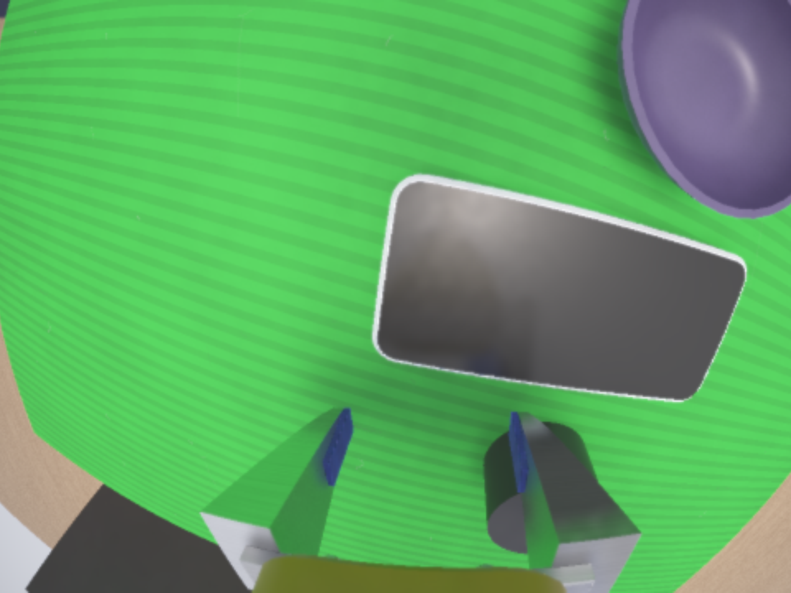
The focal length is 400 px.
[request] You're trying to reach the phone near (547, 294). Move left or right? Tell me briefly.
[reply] The phone near (547, 294) lies to the gripper's right.
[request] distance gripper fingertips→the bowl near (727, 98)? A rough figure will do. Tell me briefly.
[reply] The bowl near (727, 98) sits 172 mm from the gripper's fingertips.
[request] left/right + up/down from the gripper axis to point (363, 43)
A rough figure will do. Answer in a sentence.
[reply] To center point (363, 43) on the tool axis, the gripper moves 22 mm to the left and 140 mm up.
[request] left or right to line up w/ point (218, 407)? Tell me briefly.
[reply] To center on point (218, 407), the arm must translate left.
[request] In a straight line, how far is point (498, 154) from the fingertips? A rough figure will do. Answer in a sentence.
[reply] The Euclidean distance from the gripper fingertips to point (498, 154) is 103 mm.
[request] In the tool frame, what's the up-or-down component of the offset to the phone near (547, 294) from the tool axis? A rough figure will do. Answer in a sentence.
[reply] In the wrist view, the vertical jog that puts the tool tip in line with the phone near (547, 294) is 52 mm up.
